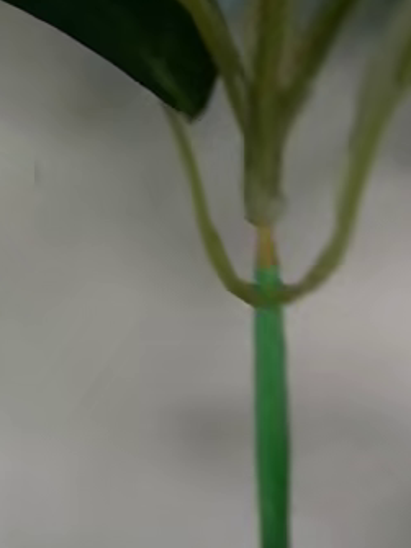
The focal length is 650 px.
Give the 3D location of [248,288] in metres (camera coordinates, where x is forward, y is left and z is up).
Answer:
(0.132, -0.009, -0.003)

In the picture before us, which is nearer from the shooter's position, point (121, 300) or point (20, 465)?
point (121, 300)

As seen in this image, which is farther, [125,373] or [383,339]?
[125,373]

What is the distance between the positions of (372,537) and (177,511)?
1.76 inches

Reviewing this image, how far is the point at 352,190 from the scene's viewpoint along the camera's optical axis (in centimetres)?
11.9

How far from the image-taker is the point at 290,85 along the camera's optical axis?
11.5 centimetres

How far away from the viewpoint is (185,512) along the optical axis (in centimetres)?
15.7

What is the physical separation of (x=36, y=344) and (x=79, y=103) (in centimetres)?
5.8

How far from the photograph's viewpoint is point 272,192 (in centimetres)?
12.3

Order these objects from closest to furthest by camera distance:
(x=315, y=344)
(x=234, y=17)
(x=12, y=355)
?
(x=234, y=17) → (x=315, y=344) → (x=12, y=355)

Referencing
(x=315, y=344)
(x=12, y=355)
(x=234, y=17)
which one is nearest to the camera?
(x=234, y=17)

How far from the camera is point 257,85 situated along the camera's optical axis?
115 mm

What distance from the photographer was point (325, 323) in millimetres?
129

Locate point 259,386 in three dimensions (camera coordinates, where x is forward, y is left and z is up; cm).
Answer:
(13.9, -1.1, -2.4)

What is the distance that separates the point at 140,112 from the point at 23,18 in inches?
1.21

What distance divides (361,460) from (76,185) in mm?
83

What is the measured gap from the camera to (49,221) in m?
0.140

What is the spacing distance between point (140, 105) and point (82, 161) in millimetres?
18

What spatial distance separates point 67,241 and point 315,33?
6.8cm

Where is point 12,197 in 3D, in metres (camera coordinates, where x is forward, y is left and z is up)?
(0.141, 0.043, 0.017)

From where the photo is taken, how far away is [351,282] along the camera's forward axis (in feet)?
0.410

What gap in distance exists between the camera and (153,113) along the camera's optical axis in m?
0.125

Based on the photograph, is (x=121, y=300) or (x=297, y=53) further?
(x=121, y=300)
